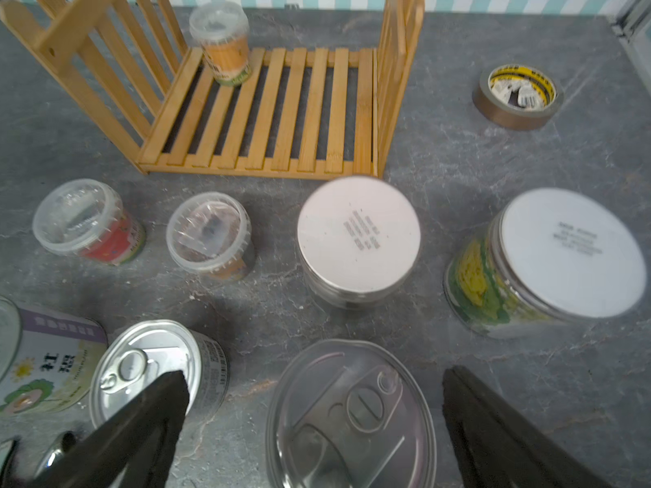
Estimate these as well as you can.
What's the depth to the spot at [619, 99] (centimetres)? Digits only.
37.9
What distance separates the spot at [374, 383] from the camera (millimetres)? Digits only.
135
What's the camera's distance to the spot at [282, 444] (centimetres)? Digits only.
12.4
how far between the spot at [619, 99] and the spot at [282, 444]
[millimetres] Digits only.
553
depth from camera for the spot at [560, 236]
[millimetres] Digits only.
188
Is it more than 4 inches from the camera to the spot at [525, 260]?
yes
